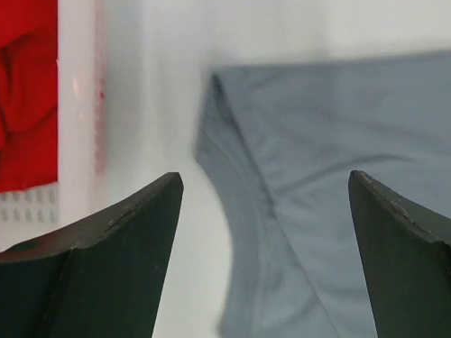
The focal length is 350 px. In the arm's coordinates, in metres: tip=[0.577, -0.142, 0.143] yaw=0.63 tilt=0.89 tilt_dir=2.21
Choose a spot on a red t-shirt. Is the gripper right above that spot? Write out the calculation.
Red t-shirt: pixel (13, 91)
Spot straight below the gripper: (268, 162)
Gap right in the image ≈ -0.176 m
Gap up in the image ≈ 0.052 m
Image right, in the arm's axes = (cos(yaw), sin(yaw)) = (cos(0.63), sin(0.63)) = (0.808, 0.589)
Image up, in the arm's axes = (-sin(yaw), cos(yaw)) = (-0.589, 0.808)
Move = gap right * image right + gap up * image up = -0.176 * (0.808, 0.589) + 0.052 * (-0.589, 0.808) = (-0.173, -0.062) m
Target = tip + move = (0.577, -0.142) + (-0.173, -0.062) = (0.404, -0.204) m
Distance to move = sqrt((-0.173)^2 + (-0.062)^2) = 0.184 m
Lined up (within 0.02 m)? 0.184 >= 0.02, so no
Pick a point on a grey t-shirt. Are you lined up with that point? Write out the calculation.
Grey t-shirt: pixel (382, 154)
Spot straight below the gripper: (268, 162)
Gap right in the image ≈ 0.087 m
Gap up in the image ≈ 0.006 m
Image right, in the arm's axes = (cos(yaw), sin(yaw)) = (cos(0.63), sin(0.63)) = (0.808, 0.589)
Image up, in the arm's axes = (-sin(yaw), cos(yaw)) = (-0.589, 0.808)
Move = gap right * image right + gap up * image up = 0.087 * (0.808, 0.589) + 0.006 * (-0.589, 0.808) = (0.067, 0.056) m
Target = tip + move = (0.577, -0.142) + (0.067, 0.056) = (0.644, -0.086) m
Distance to move = sqrt(0.067^2 + 0.056^2) = 0.087 m
Lined up (within 0.02 m)? 0.087 >= 0.02, so no
